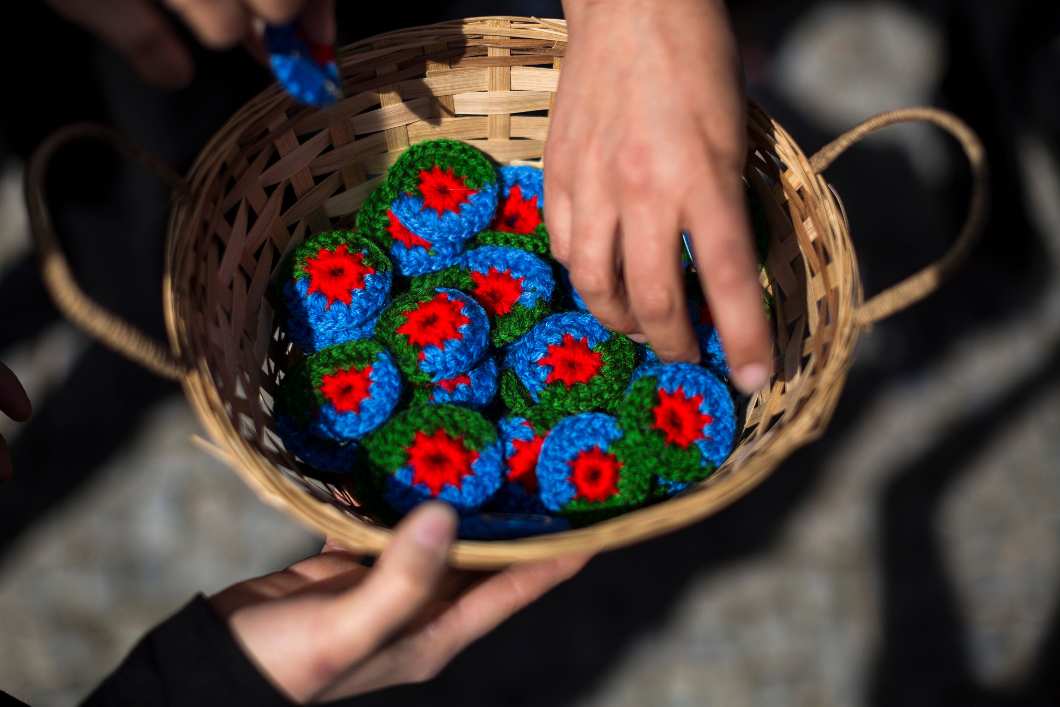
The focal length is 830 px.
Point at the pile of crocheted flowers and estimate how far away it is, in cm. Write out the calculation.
Pixel: (480, 363)
Opposite edges: (289, 258), (700, 480)
Size in pixels = sqrt((700 - 289)^2 + (480 - 258)^2) = 467 px
True size: about 21.4 cm
Distance from the camera = focal length * true size / size in pixels = 830 * 21.4 / 467 = 38.0 cm
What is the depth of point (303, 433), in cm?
37.4
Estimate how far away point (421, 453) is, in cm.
34.9
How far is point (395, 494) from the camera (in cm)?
34.8
